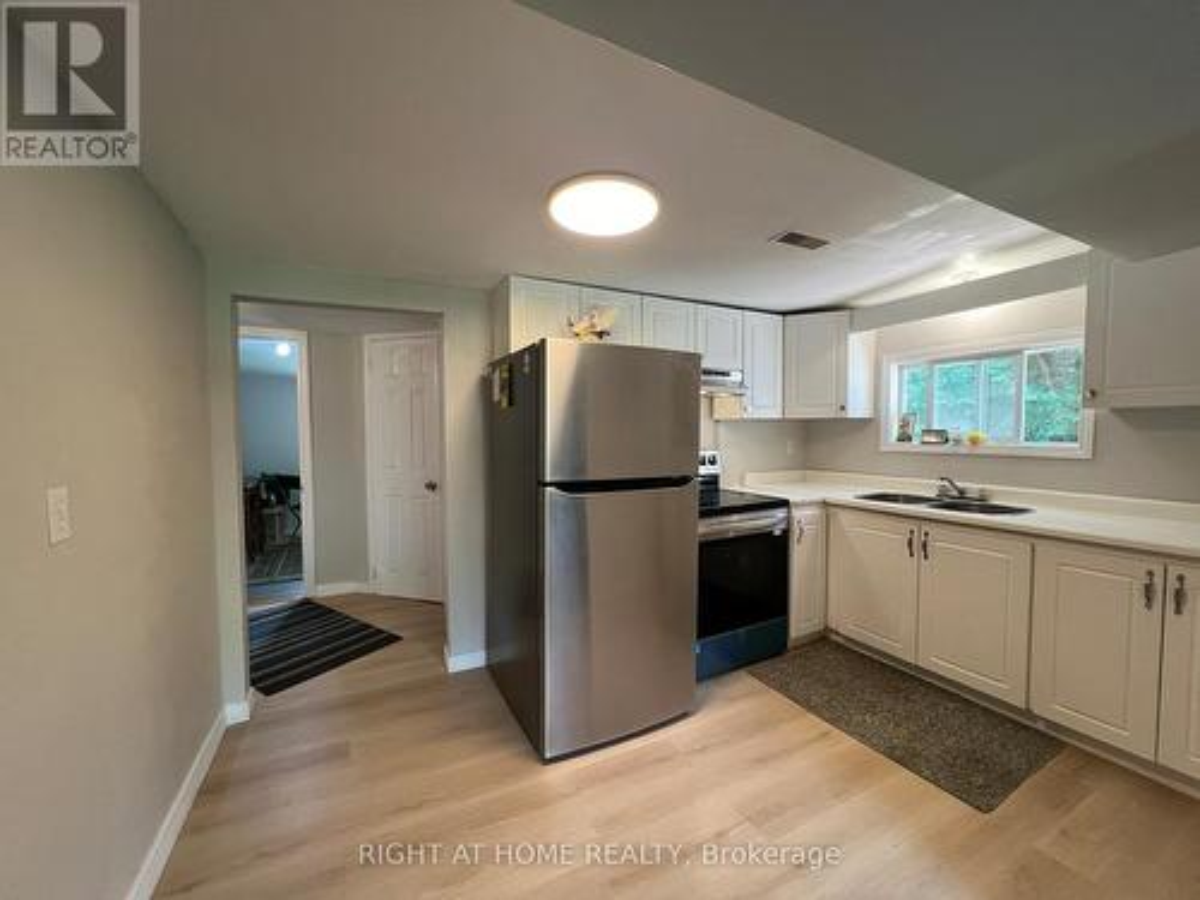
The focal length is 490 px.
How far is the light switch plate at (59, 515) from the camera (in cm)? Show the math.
Edge pixels: (57, 486), (61, 543)
Actual span ~ 12.8 cm
Span in pixels = sqrt((61 - 57)**2 + (543 - 486)**2) = 57 px
Distance = focal length * actual span / span in pixels = 490 * 12.8 / 57 = 110.0 cm
